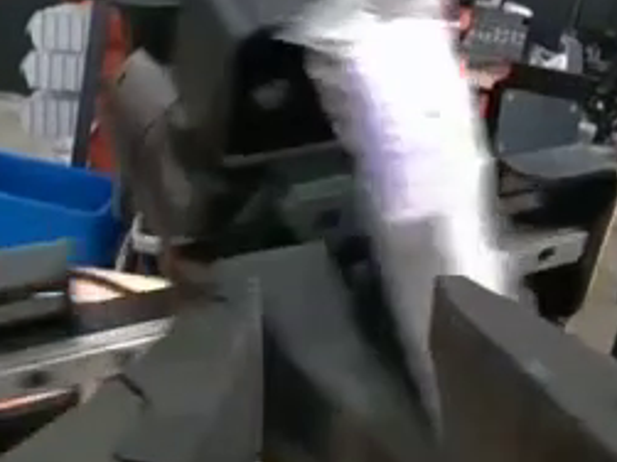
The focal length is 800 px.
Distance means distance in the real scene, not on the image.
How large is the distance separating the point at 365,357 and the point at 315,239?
0.124 feet

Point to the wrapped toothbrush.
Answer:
(411, 153)

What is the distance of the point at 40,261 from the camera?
0.17m

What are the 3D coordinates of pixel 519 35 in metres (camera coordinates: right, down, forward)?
(1.013, -0.945, 3.821)

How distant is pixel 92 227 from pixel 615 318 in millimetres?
2278

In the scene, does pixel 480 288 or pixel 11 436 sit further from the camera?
pixel 11 436

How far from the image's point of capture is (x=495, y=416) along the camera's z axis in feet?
0.28

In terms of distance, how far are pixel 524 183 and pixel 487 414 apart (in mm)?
140

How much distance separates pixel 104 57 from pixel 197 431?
101.72 inches

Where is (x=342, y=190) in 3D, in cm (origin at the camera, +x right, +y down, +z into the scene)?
(0.8, -1.1, 20.1)

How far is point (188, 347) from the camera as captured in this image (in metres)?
0.08

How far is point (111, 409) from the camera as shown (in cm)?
6.8

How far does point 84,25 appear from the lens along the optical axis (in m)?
2.46

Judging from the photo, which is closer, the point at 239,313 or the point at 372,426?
the point at 239,313

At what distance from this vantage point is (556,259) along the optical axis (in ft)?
0.78

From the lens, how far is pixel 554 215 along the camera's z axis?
23.3 cm

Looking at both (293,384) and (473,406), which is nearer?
(473,406)

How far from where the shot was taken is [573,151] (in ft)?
0.76
